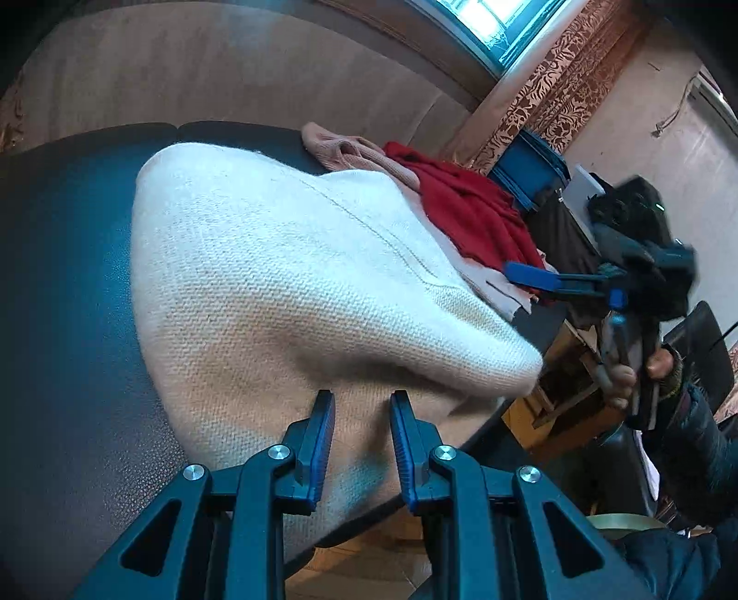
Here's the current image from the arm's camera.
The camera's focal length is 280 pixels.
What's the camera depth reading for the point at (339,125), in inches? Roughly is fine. approximately 26 in
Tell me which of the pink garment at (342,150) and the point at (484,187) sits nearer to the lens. the pink garment at (342,150)
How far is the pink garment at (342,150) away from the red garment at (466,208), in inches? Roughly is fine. approximately 10 in
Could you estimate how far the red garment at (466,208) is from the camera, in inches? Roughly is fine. approximately 19 in
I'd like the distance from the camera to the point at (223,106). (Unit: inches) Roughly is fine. approximately 18 in
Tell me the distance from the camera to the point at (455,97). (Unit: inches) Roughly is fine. approximately 28 in
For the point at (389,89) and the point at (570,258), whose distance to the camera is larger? the point at (570,258)
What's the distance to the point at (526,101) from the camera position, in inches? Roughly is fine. approximately 26 in
